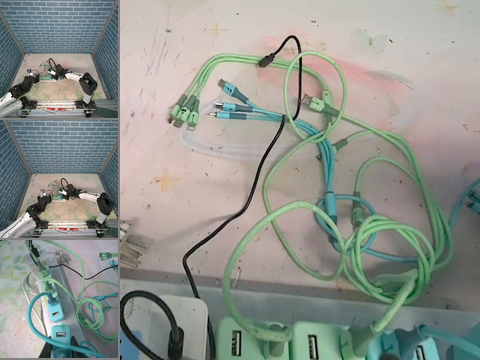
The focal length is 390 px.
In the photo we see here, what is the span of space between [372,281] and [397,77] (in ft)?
0.856

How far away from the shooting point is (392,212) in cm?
38.6

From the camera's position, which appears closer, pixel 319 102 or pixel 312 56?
pixel 319 102

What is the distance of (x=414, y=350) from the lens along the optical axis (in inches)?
8.85

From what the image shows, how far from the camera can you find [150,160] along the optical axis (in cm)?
35.0

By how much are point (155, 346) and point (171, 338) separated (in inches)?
0.43

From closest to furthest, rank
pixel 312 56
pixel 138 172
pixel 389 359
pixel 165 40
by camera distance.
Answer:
pixel 389 359, pixel 138 172, pixel 165 40, pixel 312 56

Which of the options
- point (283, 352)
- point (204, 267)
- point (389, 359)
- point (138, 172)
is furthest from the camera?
point (138, 172)

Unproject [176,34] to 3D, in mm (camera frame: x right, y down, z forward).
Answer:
(-154, -168, 448)

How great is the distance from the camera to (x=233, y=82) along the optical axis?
42.8 centimetres

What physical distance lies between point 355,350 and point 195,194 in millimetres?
190

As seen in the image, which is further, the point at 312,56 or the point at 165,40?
the point at 312,56

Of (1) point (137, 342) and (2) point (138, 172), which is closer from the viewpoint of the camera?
(1) point (137, 342)

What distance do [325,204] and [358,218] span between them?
3.1 centimetres

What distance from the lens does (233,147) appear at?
14.99 inches

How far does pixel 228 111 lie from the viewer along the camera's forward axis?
1.307 feet

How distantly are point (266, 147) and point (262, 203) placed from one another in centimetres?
6.1

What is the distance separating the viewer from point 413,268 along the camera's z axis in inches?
14.15

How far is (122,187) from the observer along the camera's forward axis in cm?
32.8

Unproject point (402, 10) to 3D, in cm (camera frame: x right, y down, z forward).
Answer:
(13.2, -21.8, 56.7)

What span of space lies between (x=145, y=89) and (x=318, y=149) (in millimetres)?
195

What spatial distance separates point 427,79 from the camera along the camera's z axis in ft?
1.631

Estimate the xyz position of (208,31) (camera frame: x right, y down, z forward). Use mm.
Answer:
(-116, -172, 461)
